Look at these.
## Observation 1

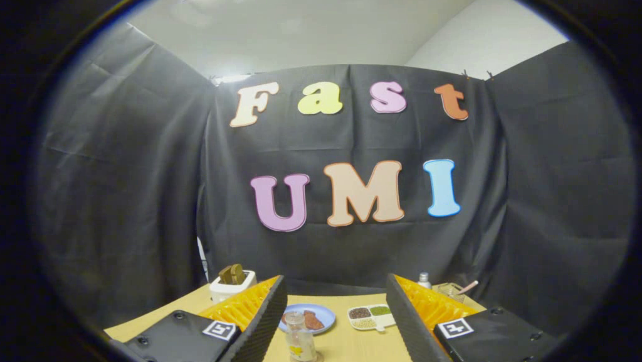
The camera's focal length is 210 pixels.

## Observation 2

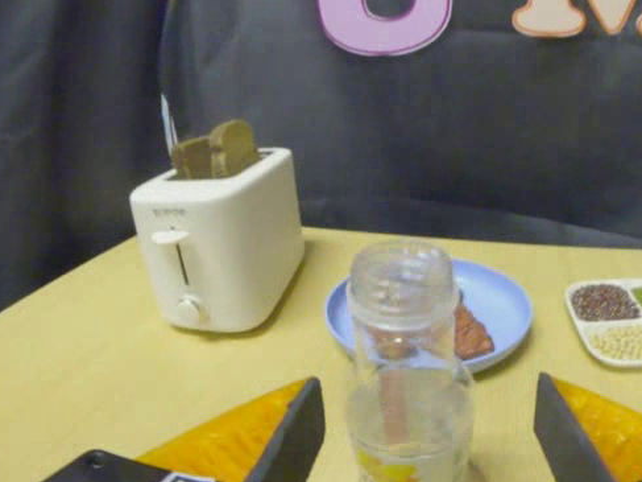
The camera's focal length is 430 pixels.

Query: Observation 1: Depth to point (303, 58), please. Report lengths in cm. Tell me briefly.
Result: The distance between the lens and point (303, 58) is 162.0 centimeters.
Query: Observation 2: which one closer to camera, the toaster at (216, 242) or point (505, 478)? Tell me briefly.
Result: Between the toaster at (216, 242) and point (505, 478), the one more in the foreground is point (505, 478).
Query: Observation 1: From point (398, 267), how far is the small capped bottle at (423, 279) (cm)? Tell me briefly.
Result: Going straight from point (398, 267) to the small capped bottle at (423, 279) covers 36.1 centimeters.
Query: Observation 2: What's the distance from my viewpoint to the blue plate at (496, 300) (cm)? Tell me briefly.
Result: In camera coordinates, the blue plate at (496, 300) has a depth of 40.2 centimeters.
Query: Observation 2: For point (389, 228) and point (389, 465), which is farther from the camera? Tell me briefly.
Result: Between point (389, 228) and point (389, 465), the one lying at greater depth is point (389, 228).
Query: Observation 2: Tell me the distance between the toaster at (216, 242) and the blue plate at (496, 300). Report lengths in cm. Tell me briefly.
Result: The 3D distance between the toaster at (216, 242) and the blue plate at (496, 300) comes to 27.6 centimeters.
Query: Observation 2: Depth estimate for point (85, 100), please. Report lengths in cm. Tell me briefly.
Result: The distance between the lens and point (85, 100) is 73.6 centimeters.
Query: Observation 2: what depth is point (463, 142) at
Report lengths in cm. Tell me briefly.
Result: In camera coordinates, point (463, 142) has a depth of 65.4 centimeters.
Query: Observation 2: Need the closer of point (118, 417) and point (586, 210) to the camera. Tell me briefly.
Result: Between point (118, 417) and point (586, 210), the one that comes first in depth is point (118, 417).
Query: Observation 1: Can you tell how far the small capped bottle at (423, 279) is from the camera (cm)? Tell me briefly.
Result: The estimated depth of the small capped bottle at (423, 279) from the camera is 46.8 centimeters.
